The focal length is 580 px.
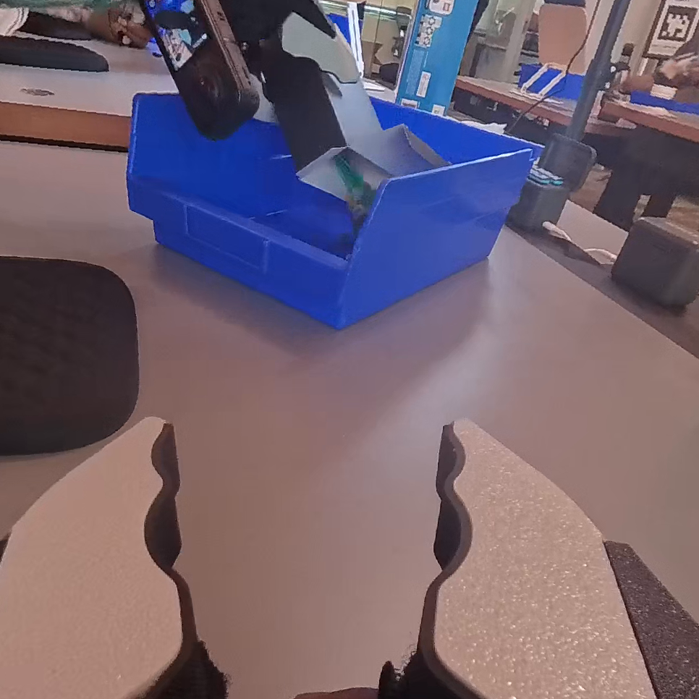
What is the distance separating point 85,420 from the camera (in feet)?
0.852

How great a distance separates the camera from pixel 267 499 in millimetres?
253

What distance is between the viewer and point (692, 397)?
42.7cm

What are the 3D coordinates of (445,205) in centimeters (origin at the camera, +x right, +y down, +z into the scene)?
(6.6, -9.4, 45.1)

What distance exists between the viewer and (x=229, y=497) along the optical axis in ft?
0.815

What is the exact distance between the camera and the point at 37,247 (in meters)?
0.440

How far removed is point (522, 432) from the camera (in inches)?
13.56

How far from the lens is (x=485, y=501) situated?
0.098 metres

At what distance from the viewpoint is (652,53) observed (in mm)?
3732

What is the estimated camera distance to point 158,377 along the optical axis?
12.69 inches
